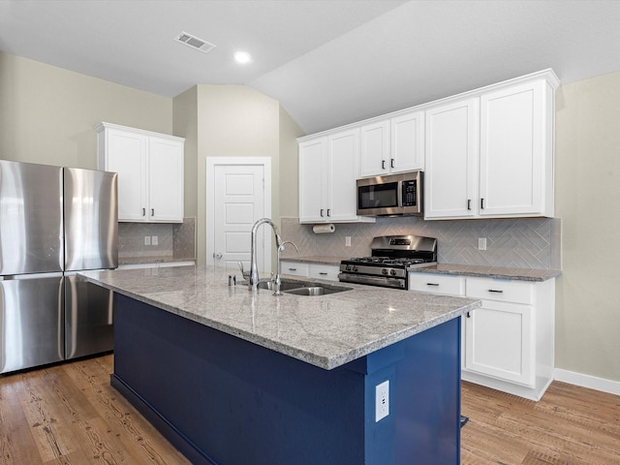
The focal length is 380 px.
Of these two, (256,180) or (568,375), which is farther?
(256,180)

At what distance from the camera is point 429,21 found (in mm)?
2980

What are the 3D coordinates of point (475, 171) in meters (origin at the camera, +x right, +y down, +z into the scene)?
(1.38, -0.51, 3.16)

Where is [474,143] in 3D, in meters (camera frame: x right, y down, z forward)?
(1.37, -0.74, 3.15)

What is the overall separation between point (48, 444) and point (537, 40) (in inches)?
164

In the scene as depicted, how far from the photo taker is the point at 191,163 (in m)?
4.58

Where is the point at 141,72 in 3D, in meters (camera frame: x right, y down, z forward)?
(-1.86, -1.77, 4.18)

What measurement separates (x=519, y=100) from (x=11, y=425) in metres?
4.15

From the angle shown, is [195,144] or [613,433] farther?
[195,144]

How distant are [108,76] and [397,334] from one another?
4.54 meters

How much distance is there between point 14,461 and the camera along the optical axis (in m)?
1.99

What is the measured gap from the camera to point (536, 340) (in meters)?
2.69

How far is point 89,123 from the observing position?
4.29 metres

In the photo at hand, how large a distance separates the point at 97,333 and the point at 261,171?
243cm

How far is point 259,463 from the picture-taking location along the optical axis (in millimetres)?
1584

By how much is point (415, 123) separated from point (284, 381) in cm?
285

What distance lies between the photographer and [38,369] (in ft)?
10.9

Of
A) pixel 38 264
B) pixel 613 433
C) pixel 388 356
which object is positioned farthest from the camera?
pixel 38 264

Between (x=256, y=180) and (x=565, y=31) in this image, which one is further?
(x=256, y=180)

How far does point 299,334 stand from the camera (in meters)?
1.14

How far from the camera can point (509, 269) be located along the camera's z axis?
3.10m

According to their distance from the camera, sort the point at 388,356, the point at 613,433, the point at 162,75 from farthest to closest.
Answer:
the point at 162,75 → the point at 613,433 → the point at 388,356

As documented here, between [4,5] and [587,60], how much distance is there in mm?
4549
